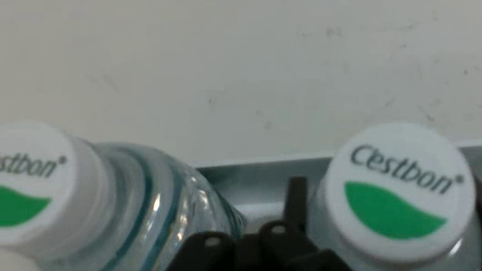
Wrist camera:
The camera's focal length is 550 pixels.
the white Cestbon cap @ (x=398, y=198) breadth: 0.039 metres
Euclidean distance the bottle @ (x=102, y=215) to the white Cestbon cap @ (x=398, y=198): 0.077 metres
